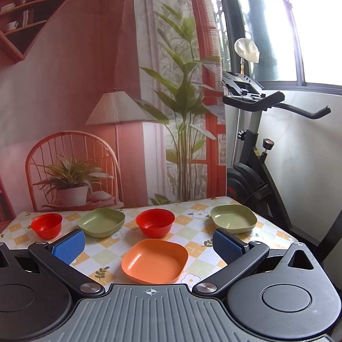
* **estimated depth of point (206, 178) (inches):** 36.8
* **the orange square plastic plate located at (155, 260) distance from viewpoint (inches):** 18.2
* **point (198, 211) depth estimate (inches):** 27.8
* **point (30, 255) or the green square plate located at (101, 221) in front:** point (30, 255)
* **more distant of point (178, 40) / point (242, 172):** point (242, 172)
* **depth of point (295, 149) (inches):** 37.3
